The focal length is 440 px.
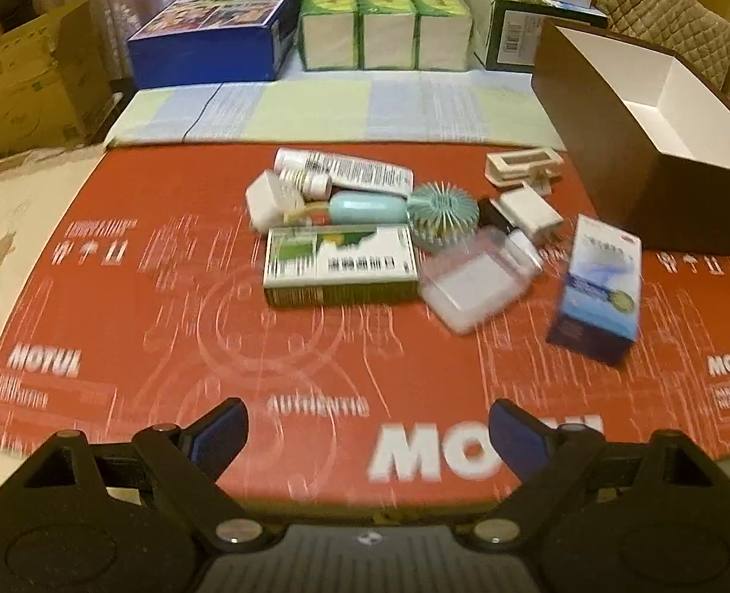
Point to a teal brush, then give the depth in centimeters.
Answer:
[410, 212], 36.2 centimeters

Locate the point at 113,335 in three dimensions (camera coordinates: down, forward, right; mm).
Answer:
(32, 317, -206)

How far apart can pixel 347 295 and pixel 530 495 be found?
10.47 inches

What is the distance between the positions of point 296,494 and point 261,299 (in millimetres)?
156

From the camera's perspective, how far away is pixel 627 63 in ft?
1.70

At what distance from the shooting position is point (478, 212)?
38.4 centimetres

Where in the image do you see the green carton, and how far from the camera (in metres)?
(342, 265), 0.324 metres

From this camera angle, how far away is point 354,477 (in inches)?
10.21

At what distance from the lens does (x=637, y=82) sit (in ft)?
1.78

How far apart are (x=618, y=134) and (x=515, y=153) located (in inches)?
4.48

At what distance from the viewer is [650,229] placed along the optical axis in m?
0.36

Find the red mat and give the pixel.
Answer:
(144,336)

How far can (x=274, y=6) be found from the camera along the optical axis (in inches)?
21.46

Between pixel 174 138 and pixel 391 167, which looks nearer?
pixel 391 167

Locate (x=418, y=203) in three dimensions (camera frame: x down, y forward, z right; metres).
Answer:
(-0.078, 0.364, 0.045)

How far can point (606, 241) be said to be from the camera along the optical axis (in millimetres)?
330

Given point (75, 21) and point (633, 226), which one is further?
point (75, 21)

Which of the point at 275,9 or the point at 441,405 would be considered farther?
the point at 275,9

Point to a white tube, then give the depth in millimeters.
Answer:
[357, 171], 429 millimeters

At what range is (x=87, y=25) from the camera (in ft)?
3.02

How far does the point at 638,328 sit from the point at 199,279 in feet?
1.24

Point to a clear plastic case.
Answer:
(469, 283)
